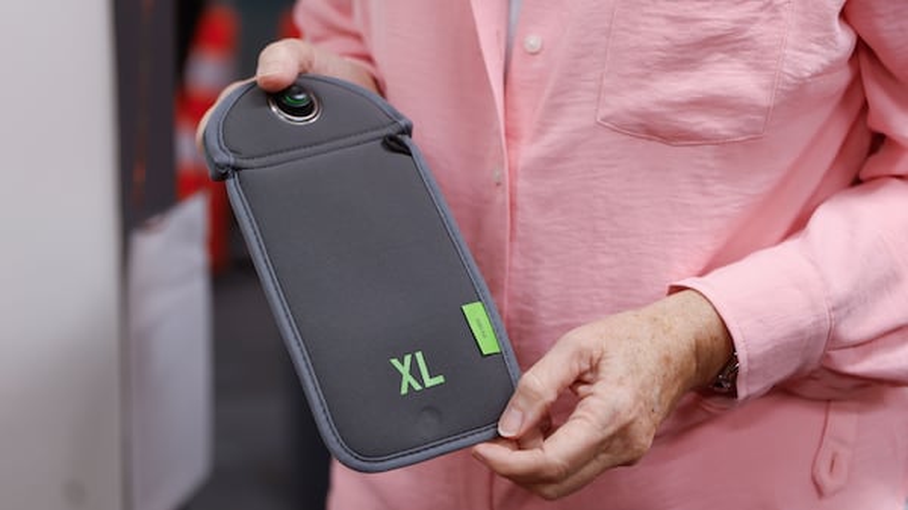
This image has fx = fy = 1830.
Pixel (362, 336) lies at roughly 93.0 cm from the camera.
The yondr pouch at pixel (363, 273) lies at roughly 94.6 cm from the camera.
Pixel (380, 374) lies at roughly 92.7 cm from the camera.
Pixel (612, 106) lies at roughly 98.6 cm from the camera.
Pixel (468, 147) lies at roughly 104.2 cm from the camera.
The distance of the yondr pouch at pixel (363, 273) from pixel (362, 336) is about 3.6 cm.
